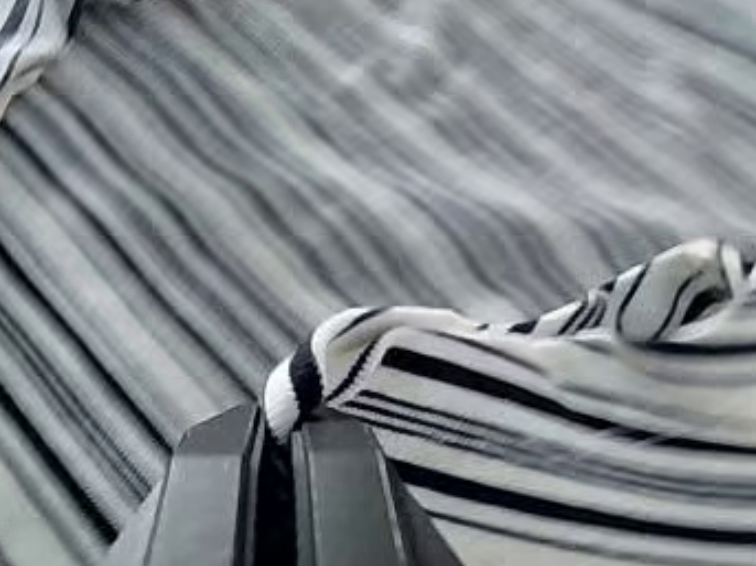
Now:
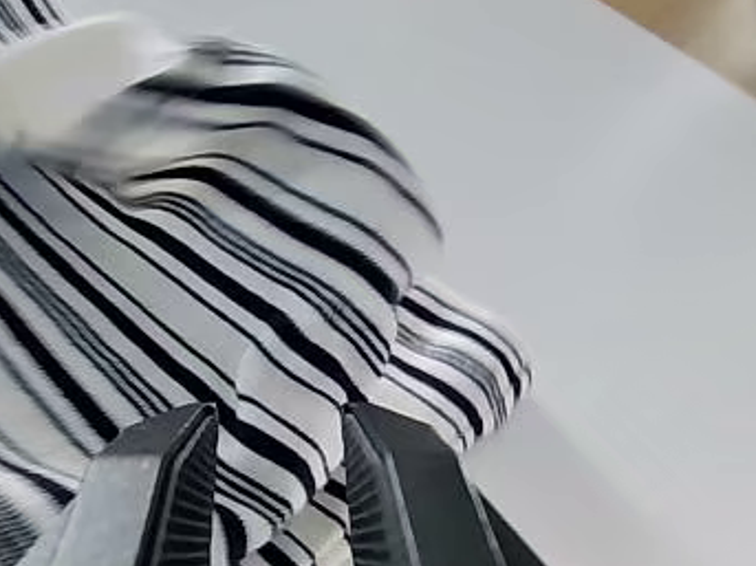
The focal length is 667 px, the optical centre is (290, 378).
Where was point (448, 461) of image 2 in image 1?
on the gripper
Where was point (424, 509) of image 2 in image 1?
on the gripper
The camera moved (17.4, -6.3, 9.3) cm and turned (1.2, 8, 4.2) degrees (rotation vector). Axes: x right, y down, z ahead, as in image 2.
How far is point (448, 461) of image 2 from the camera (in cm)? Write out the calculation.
Match in image 1: it moves with the camera, so can't triangulate
Depth by eye ≈ 7.7 cm
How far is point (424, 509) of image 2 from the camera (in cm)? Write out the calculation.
Match in image 1: it moves with the camera, so can't triangulate
Depth by eye ≈ 7.0 cm
